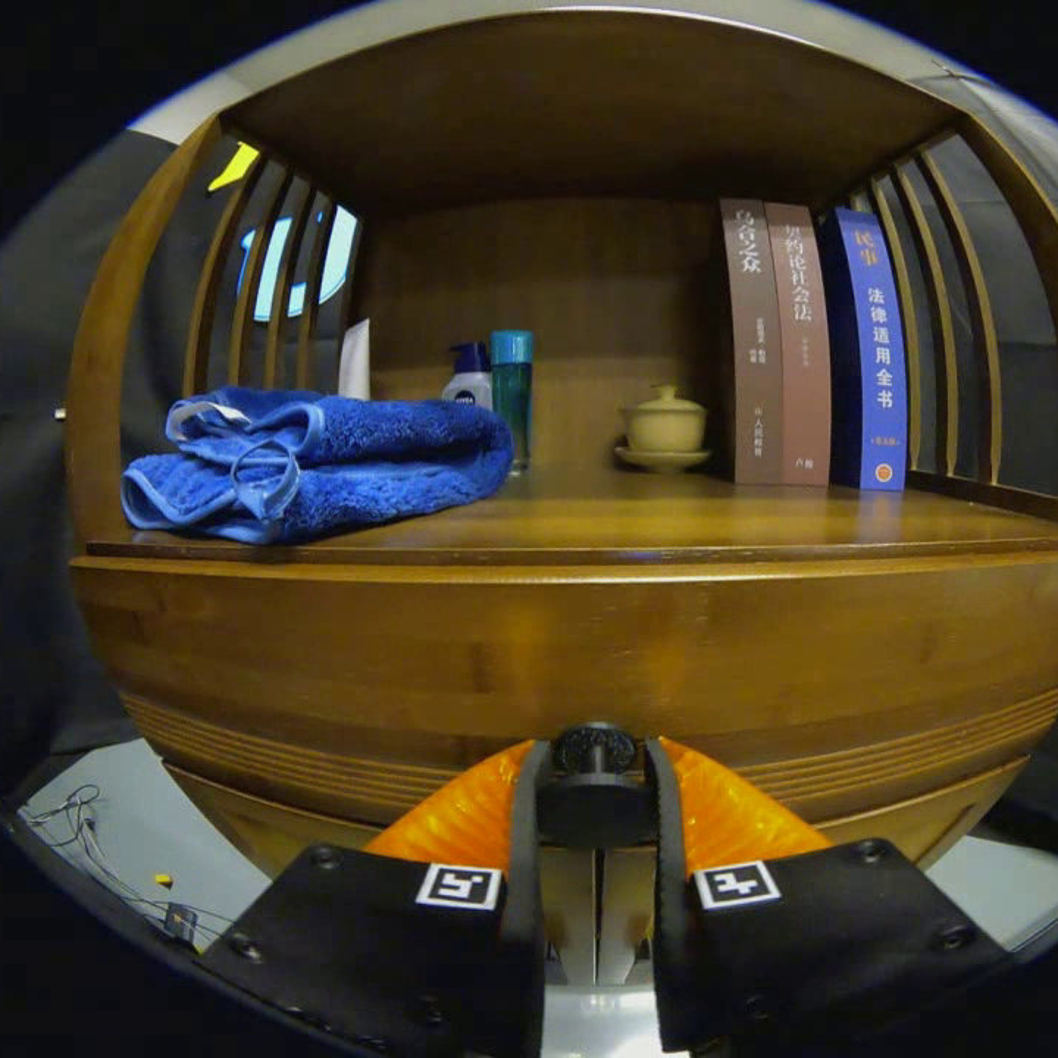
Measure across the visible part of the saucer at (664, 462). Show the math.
Physical size ~ 6.7 cm
Edge pixels: (620, 458), (701, 462)
Size in pixels = sqrt((701 - 620)**2 + (462 - 458)**2) = 81 px
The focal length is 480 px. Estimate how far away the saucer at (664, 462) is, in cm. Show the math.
Depth = focal length * physical size / size in pixels = 480 * 6.7 / 81 = 39.7 cm
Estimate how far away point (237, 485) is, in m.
0.125
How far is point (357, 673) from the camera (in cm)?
13.3
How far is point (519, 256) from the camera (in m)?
0.410
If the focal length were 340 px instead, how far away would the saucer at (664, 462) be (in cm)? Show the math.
Depth = focal length * physical size / size in pixels = 340 * 6.7 / 81 = 28.1 cm
